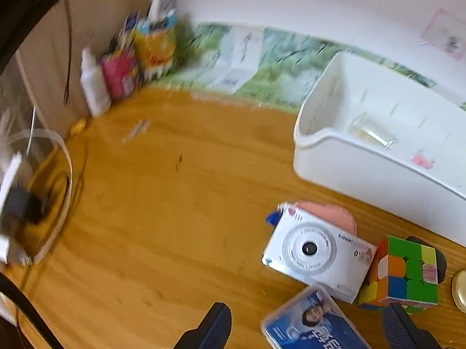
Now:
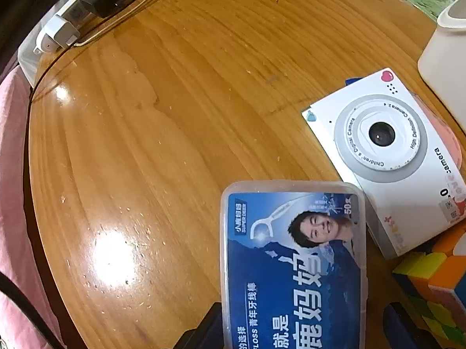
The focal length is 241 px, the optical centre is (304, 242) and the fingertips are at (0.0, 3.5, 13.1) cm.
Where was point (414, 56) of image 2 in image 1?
[288, 160]
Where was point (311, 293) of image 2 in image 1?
[331, 342]
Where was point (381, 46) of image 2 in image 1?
[266, 169]
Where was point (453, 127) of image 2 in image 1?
[338, 197]
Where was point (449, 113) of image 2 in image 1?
[331, 189]
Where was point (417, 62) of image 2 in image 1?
[293, 164]
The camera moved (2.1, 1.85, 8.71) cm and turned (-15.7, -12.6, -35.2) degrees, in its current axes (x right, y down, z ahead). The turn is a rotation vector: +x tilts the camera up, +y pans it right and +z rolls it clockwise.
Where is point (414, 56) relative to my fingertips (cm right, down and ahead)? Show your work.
In image 1: (288, 160)
Lens distortion: too large to triangulate
Estimated depth ≈ 13.9 cm
Right of the camera ≈ 9.1 cm
Down from the camera ≈ -15.4 cm
Offset = (right, down, depth) - fingertips = (9.1, -15.4, 13.9) - (0.0, 3.5, 13.1) = (9.1, -18.9, 0.8) cm
Is that point where the fingertips would close? no
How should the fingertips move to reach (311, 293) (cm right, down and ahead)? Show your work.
In image 1: (331, 342)
Lens distortion: too large to triangulate
Estimated depth ≈ 9.2 cm
Right of the camera = (x - centre x) × depth / focal length = (311 - 304) × 9.2 / 241 = 0.3 cm
Down from the camera = (y - centre y) × depth / focal length = (293 - 242) × 9.2 / 241 = 1.9 cm
Offset = (right, down, depth) - fingertips = (0.3, 1.9, 9.2) - (0.0, 3.5, 13.1) = (0.3, -1.6, -3.9) cm
Is that point where the fingertips would close? no
